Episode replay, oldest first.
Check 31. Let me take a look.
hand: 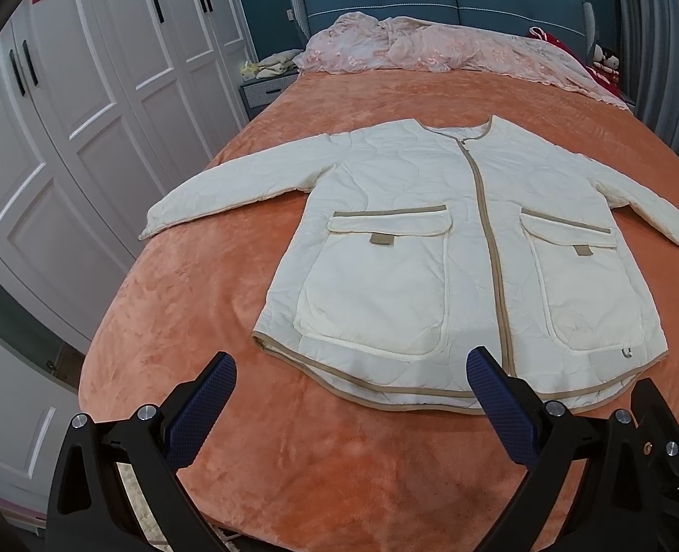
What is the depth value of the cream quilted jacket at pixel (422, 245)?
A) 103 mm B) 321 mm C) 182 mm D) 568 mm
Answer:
B
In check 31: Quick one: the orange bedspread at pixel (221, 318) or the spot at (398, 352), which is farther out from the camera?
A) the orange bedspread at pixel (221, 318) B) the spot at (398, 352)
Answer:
A
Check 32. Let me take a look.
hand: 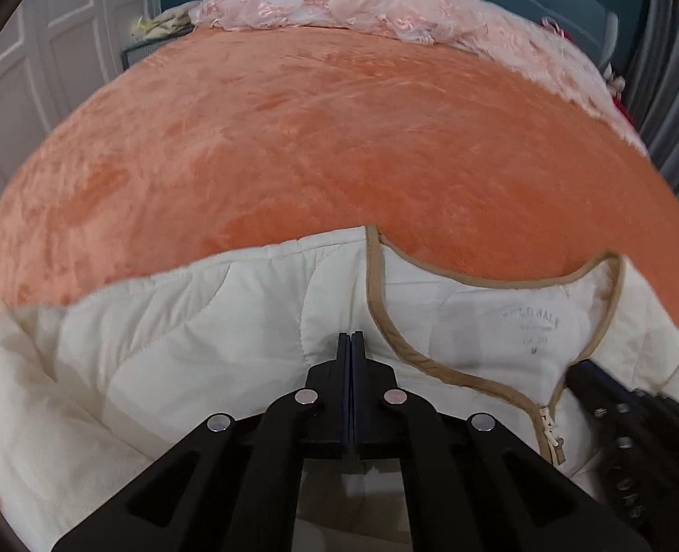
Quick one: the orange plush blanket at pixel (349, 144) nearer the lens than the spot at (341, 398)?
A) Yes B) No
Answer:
B
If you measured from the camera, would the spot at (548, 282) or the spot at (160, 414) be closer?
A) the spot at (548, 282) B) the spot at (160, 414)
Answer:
B
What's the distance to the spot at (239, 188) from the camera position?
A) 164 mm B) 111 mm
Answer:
A
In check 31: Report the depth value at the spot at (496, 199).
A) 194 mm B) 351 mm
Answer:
B
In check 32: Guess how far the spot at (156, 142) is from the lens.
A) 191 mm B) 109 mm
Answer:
A
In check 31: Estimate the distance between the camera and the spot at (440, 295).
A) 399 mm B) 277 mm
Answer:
B
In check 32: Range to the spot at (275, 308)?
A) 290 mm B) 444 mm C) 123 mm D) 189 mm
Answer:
C
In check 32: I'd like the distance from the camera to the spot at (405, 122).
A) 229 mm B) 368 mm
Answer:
A
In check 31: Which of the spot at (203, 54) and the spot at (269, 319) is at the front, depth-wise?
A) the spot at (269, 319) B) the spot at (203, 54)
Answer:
A
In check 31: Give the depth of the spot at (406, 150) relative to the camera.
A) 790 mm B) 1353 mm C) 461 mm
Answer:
C
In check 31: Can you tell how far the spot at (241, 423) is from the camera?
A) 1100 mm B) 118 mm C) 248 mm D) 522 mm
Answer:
C
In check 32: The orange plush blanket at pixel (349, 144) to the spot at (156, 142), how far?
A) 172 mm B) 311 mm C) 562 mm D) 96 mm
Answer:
A
